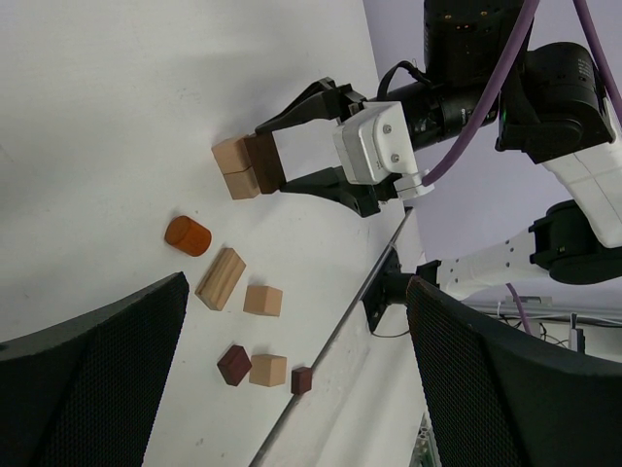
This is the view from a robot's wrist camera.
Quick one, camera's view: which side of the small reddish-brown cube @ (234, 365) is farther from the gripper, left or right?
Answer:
left
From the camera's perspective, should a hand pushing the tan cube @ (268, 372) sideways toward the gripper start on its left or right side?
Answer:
left
